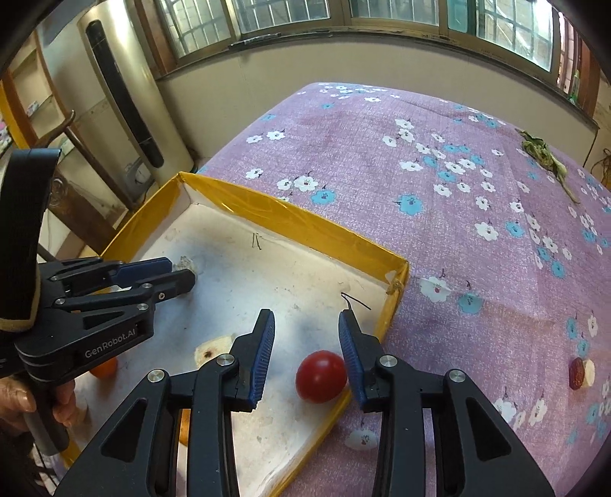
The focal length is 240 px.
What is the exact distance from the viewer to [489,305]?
0.134 metres

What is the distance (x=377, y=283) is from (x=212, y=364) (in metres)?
0.123

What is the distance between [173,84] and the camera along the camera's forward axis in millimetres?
1154

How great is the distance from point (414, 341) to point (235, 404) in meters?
0.123

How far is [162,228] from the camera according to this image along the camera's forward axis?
0.213m

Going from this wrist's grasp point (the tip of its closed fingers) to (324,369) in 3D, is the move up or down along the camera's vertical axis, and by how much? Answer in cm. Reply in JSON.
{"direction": "down", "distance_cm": 2.4}

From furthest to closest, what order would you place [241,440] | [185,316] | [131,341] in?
[185,316], [241,440], [131,341]

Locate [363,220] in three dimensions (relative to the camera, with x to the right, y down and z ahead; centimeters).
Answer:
(5.2, -3.0, 19.7)

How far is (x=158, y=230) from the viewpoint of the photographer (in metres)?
0.208

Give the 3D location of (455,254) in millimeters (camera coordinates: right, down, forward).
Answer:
(124, 0, 164)

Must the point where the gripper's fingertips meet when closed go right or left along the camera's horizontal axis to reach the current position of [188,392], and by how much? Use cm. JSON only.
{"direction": "left", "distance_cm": 3.8}

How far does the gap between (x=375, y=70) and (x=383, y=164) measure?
3.022ft

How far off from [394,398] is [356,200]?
0.184 m

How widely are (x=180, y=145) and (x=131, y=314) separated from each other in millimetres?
1832

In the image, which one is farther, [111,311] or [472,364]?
[472,364]

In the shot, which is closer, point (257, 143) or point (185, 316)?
point (185, 316)

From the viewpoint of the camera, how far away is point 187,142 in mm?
1644

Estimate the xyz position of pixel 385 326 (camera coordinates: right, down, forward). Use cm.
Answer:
(4.1, 3.6, 10.9)

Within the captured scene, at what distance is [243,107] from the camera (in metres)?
1.205

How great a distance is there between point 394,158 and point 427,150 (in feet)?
0.174

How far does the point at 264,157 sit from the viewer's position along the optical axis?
273 mm

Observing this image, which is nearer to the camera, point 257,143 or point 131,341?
point 131,341

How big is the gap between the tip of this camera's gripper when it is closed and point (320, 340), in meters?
0.028

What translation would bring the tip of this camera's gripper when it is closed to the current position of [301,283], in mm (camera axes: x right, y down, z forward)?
(-2, -16, 40)

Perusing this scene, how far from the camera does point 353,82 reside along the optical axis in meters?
0.863

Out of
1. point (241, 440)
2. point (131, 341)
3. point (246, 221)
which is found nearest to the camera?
point (131, 341)

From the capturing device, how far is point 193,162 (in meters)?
1.765
